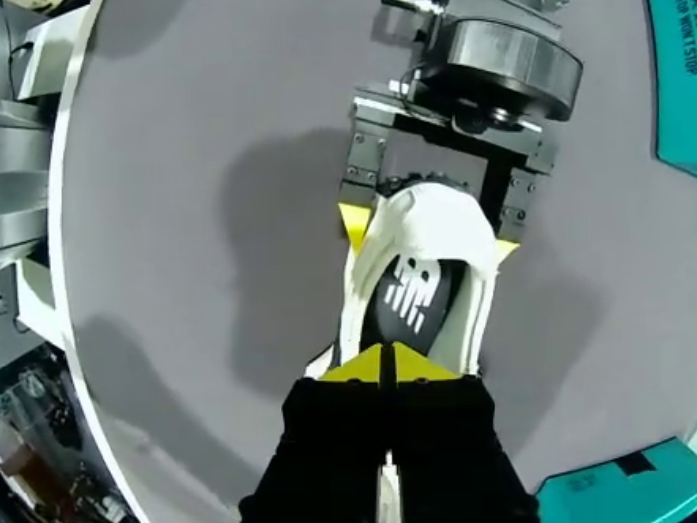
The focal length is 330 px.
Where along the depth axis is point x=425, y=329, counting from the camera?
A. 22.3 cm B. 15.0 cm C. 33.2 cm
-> A
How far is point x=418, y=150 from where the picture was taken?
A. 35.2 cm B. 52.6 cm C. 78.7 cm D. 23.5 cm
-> D
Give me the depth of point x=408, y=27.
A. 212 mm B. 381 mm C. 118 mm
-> A
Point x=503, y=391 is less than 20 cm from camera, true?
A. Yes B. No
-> B
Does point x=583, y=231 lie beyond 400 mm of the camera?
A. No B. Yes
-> A
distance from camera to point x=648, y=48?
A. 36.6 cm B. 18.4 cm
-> B
